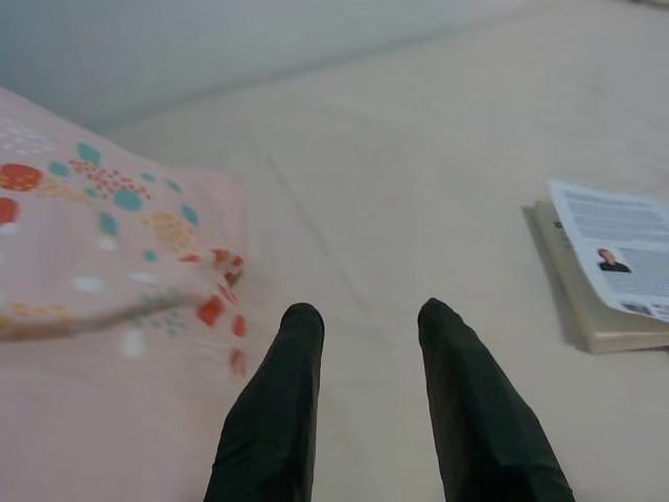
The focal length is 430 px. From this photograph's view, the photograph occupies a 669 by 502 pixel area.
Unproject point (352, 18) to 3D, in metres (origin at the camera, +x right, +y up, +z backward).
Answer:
(0.031, 0.471, -0.860)

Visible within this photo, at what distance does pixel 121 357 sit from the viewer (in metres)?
0.277

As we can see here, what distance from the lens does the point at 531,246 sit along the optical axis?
19.22 inches

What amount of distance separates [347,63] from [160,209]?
1.960 ft

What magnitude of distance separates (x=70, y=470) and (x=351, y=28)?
2.897ft

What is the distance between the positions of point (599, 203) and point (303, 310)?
0.506 metres

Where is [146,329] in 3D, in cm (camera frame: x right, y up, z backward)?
(-14.0, -5.8, -31.3)

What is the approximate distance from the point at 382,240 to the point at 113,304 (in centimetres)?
32.1

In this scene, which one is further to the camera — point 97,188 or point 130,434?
point 97,188

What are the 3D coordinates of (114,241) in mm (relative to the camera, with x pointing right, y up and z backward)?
(-185, 8, -352)

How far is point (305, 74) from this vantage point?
864 millimetres

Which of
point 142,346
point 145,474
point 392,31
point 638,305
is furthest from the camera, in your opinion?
point 392,31

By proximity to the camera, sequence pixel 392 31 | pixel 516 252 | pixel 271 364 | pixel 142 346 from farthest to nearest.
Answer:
1. pixel 392 31
2. pixel 516 252
3. pixel 142 346
4. pixel 271 364

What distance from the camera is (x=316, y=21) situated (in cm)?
84.2

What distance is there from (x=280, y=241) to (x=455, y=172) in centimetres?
26.1

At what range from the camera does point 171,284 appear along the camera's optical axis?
13.84 inches

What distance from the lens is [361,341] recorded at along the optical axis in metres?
0.443

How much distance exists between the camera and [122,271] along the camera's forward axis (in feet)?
1.078

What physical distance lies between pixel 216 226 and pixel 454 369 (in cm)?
46.7

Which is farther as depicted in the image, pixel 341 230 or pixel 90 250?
pixel 341 230

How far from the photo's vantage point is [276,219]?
1.911ft

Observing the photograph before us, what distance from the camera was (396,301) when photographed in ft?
1.535

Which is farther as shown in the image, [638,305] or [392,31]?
[392,31]
